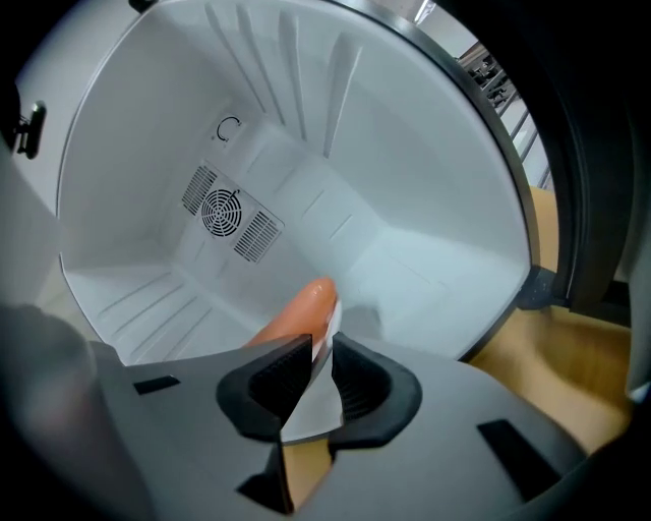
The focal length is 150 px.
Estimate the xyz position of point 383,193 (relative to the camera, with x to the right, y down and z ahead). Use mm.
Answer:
(70, -77, 167)

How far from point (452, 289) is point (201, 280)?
40.6 centimetres

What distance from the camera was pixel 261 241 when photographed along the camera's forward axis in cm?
25.8

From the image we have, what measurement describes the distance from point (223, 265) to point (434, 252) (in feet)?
1.115

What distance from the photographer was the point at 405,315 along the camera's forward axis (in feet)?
0.446

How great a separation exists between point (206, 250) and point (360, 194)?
30.0 cm

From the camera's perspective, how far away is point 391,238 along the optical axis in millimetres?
240

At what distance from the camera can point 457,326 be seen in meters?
0.090

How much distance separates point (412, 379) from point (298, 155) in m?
0.282

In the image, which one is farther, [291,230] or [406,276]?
[291,230]

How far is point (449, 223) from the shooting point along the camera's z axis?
0.109 m

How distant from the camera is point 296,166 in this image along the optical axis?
221mm

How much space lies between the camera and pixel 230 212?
23.5cm

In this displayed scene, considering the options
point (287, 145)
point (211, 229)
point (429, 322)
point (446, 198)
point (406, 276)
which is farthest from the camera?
point (211, 229)

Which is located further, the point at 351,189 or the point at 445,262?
the point at 351,189

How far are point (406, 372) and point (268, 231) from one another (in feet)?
0.848

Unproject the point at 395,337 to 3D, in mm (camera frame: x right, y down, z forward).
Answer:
(68, 75, 130)

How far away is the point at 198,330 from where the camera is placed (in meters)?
0.215

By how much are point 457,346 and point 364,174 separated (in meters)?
0.188

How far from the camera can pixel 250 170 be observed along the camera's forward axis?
0.718 feet

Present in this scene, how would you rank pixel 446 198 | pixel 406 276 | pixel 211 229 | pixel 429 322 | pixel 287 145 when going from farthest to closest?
pixel 211 229
pixel 287 145
pixel 406 276
pixel 429 322
pixel 446 198

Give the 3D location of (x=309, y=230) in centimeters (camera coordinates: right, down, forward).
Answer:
(-2.5, -4.8, 25.6)
